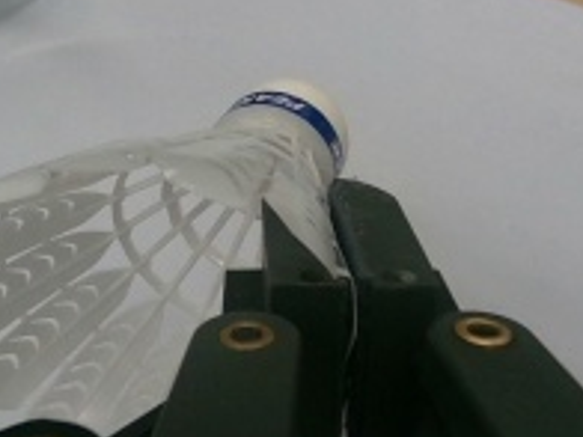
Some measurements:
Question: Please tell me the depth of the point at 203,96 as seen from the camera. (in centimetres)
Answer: 28.2cm

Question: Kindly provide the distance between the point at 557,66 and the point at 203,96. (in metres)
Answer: 0.157m

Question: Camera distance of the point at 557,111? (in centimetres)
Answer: 27.3cm

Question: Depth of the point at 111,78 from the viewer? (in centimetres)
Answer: 29.0cm

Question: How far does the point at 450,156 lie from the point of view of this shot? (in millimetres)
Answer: 257mm

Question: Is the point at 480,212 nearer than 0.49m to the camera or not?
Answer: Yes

